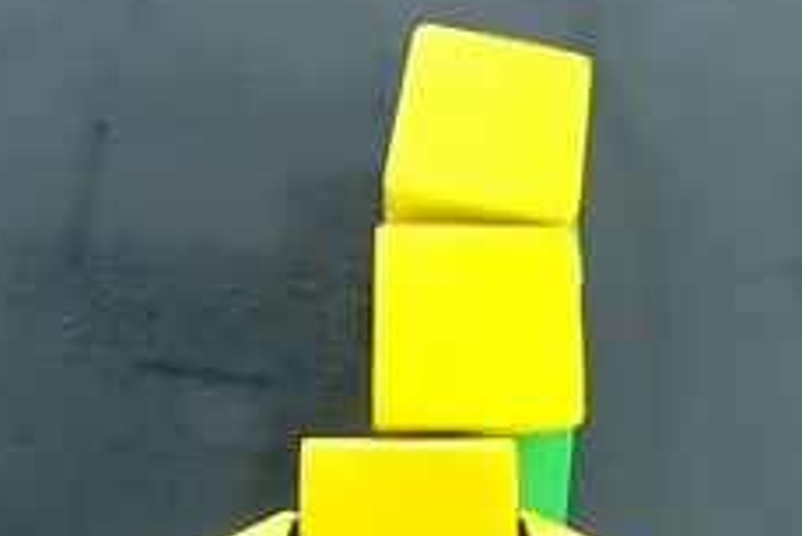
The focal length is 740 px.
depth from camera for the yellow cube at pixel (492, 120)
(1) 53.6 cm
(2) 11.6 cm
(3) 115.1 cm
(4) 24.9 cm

2

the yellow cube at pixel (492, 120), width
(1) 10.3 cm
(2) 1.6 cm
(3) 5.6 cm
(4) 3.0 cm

4

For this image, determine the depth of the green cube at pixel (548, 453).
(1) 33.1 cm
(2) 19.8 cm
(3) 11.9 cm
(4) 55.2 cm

3

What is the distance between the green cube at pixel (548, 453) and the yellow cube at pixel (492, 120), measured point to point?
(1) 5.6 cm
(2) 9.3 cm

1

